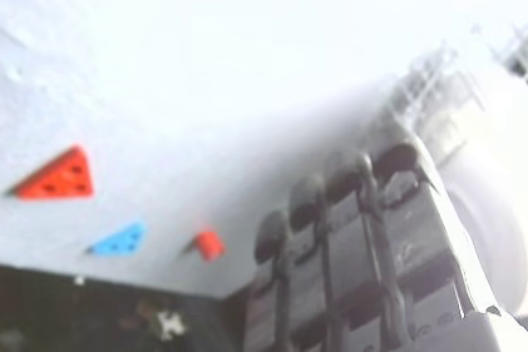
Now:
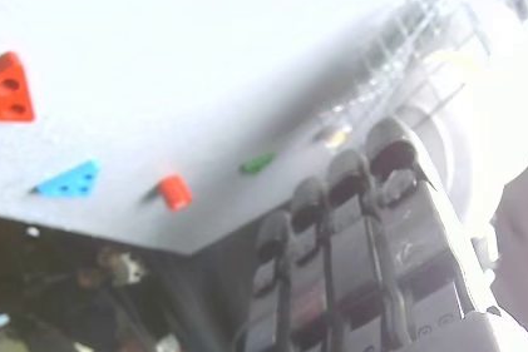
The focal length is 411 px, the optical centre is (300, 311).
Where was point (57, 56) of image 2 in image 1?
[112, 145]
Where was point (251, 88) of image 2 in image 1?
[275, 153]
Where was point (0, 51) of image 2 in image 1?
[68, 145]
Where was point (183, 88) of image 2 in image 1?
[216, 159]
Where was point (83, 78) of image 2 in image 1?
[133, 159]
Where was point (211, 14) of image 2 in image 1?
[238, 101]
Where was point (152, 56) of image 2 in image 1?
[189, 138]
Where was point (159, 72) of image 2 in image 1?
[196, 148]
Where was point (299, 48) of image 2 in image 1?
[315, 118]
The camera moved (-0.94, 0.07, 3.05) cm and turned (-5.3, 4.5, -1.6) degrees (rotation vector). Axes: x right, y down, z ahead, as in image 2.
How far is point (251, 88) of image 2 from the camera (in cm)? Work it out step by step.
In image 1: (275, 153)
Lens distortion: small
Corrected for the turn = (275, 153) rotated by (5.3, -4.5, 1.6) degrees = (246, 105)
Shift in y = 105 - 88 = 17 px
Pixels from centre = 105 - 311 = -206 px
Depth = (focal length · move down - pixels from centre · move ahead) / shift = (411 · 0.07 - (-206) · 3.05) / 17 = (28.77 - (-628.3)) / 17 = 657.07 / 17 = 38.7 cm
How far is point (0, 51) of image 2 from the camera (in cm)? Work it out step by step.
In image 1: (68, 145)
Lens distortion: too large to triangulate
Estimated depth ≈ 20.7 cm
